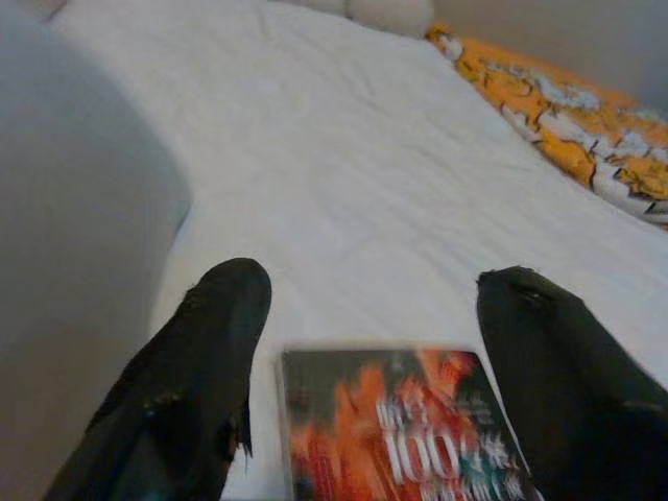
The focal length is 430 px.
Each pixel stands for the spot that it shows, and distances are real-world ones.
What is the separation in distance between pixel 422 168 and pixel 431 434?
1.080ft

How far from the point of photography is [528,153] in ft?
2.146

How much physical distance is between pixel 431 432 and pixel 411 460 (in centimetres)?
2.2

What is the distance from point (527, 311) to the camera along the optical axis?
7.8 cm

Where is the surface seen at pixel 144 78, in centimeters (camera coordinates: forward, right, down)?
(44.1, -20.1, -18.2)

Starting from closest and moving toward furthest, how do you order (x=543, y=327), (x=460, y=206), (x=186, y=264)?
(x=543, y=327), (x=186, y=264), (x=460, y=206)

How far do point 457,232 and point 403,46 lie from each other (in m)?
0.565

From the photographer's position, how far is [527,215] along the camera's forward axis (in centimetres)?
50.5

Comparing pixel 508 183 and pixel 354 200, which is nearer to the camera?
pixel 354 200

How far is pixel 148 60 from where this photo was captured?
47.1cm

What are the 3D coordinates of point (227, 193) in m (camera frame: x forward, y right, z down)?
(0.349, -0.090, -0.049)

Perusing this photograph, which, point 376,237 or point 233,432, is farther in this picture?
point 376,237

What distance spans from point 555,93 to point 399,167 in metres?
0.657

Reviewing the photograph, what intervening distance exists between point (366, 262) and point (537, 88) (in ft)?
2.558

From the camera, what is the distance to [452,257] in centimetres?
39.3

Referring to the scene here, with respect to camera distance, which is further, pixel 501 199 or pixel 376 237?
pixel 501 199

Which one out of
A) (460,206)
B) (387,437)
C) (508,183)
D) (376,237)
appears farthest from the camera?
(508,183)

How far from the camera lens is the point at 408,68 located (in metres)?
0.769

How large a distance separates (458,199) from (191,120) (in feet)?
0.964

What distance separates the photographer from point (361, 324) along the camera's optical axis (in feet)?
0.978

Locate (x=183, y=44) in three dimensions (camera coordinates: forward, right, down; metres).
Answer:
(0.526, -0.192, -0.260)

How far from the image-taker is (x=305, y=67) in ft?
1.975

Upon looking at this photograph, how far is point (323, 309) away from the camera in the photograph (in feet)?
0.971
